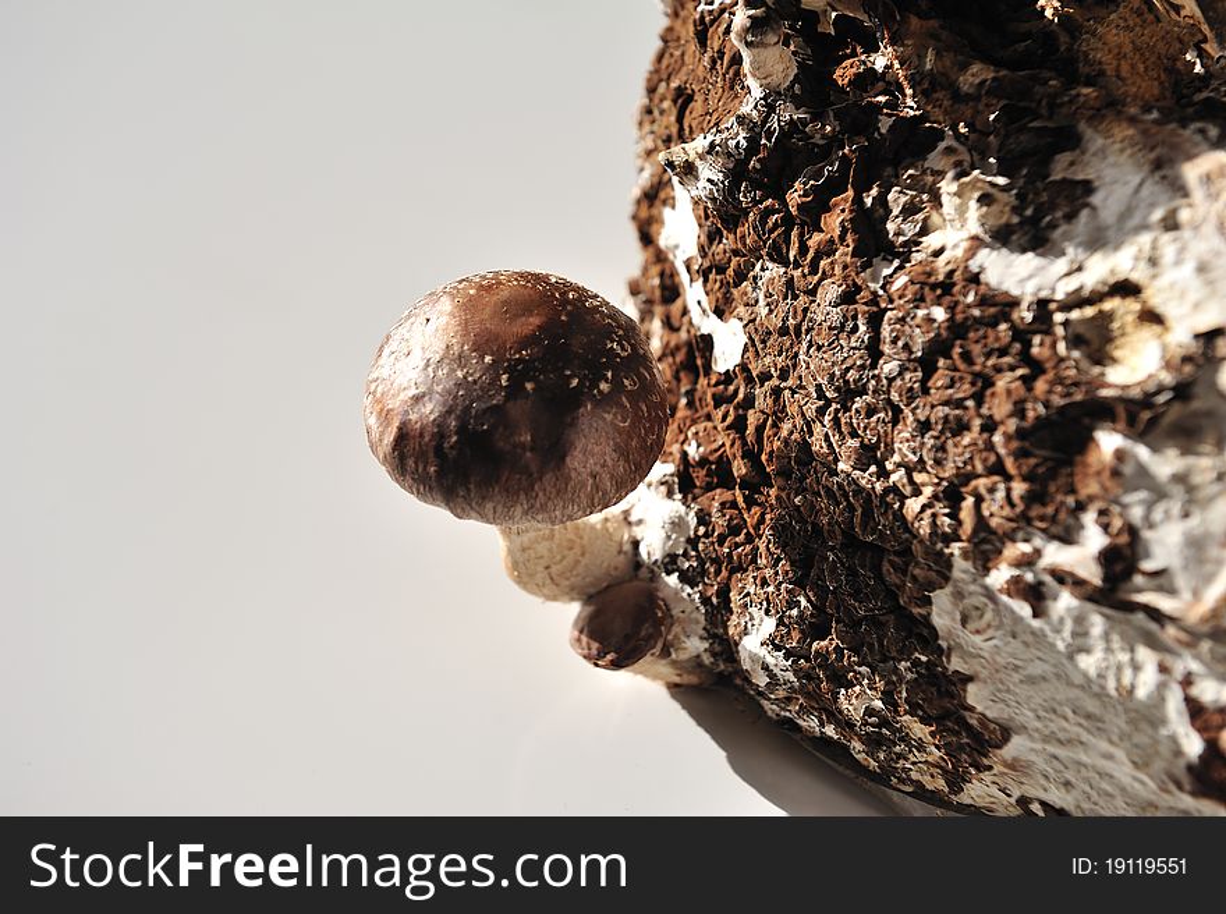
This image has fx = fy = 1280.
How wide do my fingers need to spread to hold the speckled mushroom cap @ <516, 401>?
0.037 m or so.

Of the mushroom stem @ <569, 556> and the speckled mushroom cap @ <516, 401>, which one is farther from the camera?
The mushroom stem, by depth.

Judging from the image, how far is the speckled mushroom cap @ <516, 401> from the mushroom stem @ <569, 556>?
Straight line: 0.046 m.

